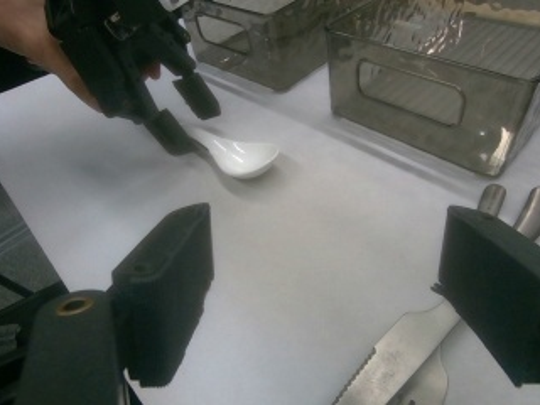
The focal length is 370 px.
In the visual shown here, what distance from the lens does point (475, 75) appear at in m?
0.207

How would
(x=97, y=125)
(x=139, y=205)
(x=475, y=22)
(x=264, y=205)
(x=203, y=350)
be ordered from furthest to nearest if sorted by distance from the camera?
1. (x=475, y=22)
2. (x=97, y=125)
3. (x=139, y=205)
4. (x=264, y=205)
5. (x=203, y=350)

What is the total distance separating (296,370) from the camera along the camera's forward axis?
183 millimetres

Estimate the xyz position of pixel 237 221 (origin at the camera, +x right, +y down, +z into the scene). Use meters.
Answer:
(-0.022, 0.013, 0.257)

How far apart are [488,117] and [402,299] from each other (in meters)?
0.126

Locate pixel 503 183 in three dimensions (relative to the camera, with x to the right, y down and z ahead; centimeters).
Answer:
(16.2, -1.3, 24.3)

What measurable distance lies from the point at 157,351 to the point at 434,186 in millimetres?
229

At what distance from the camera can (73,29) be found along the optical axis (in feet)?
0.753

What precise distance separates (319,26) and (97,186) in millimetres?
253

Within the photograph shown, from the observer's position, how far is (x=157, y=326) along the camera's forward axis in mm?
69

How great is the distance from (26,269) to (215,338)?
1.147m

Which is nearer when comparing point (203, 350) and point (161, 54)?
point (203, 350)

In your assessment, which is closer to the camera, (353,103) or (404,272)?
(404,272)

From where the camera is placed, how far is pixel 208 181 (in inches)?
11.49

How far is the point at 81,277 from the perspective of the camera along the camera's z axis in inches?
9.70

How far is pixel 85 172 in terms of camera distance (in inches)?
12.78

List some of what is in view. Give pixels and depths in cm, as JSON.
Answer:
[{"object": "serrated knife blade", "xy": [395, 355], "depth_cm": 16.4}, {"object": "spoon", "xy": [238, 156], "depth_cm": 29.5}]

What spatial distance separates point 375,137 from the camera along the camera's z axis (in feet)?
0.974
